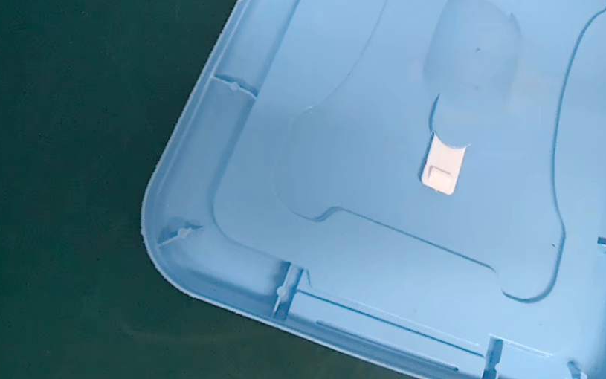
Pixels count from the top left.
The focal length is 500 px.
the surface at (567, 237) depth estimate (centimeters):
24.8
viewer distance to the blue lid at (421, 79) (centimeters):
26.1
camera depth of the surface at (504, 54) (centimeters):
26.7
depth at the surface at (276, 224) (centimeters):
24.3
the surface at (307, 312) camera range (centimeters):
23.5
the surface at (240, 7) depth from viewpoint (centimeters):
25.5
